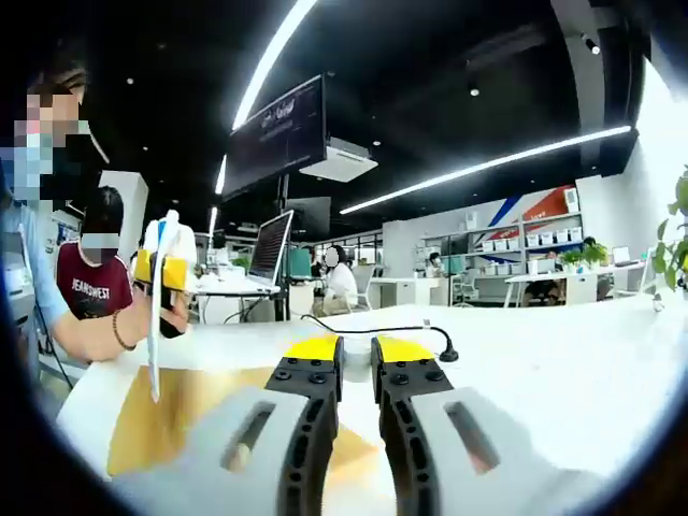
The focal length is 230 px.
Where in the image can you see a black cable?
[390,329]

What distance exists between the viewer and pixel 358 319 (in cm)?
77.9

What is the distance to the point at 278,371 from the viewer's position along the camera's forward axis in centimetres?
6.7

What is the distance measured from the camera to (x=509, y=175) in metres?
3.757

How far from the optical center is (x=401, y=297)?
11.333 feet

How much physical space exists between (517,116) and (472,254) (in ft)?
10.473

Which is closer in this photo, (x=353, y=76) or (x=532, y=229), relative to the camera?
(x=353, y=76)

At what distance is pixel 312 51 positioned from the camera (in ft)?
5.528

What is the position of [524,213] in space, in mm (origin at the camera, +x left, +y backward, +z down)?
(-3760, -4001, -584)

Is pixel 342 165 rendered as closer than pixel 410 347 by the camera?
No

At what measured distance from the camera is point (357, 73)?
2017 mm

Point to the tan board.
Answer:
[178,413]

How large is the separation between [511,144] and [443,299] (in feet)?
9.435

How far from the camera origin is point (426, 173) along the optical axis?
4153mm

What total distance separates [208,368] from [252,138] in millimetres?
878

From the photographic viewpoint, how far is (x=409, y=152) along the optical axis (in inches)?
138.35

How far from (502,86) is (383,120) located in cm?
170.0

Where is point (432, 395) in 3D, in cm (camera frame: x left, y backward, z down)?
(-2.5, -5.6, 4.9)

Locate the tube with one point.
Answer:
[158,312]

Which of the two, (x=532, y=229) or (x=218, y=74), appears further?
(x=532, y=229)

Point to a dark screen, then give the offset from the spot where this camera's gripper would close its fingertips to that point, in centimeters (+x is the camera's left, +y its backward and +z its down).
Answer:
[278,131], offset (28.9, -61.2, -45.4)
